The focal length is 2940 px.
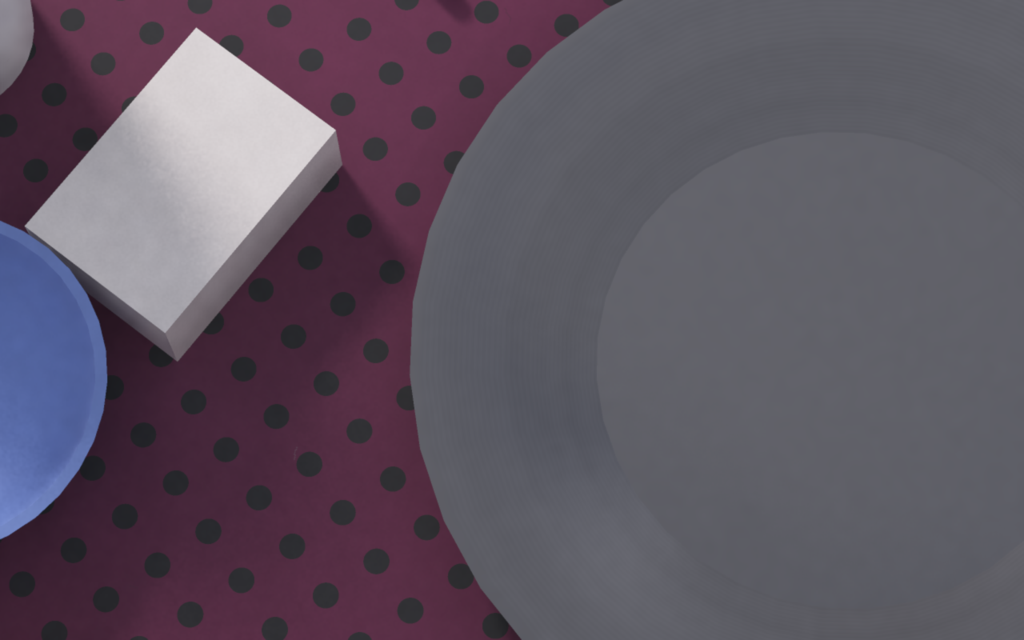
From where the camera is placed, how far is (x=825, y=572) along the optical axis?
0.74 meters

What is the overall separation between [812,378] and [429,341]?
9.9cm

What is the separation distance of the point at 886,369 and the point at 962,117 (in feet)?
0.23

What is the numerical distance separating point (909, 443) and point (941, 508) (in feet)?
0.06

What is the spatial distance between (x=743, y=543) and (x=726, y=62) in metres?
0.13

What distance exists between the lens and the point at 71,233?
2.439ft

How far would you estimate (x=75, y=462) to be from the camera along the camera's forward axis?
28.64 inches

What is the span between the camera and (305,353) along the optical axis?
76.1 centimetres

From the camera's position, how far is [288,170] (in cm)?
74.8

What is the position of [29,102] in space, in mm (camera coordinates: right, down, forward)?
(-128, -58, 782)

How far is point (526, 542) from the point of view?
73.1 centimetres

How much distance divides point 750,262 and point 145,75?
169 millimetres

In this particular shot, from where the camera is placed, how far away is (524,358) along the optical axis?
74.9 cm

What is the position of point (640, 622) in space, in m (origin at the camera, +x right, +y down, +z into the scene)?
(0.032, 0.075, 0.727)

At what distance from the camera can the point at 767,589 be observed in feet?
2.42

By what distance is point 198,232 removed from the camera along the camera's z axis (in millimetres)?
743

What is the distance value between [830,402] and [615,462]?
5.7 cm

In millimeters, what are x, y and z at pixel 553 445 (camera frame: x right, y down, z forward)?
(10, 32, 743)
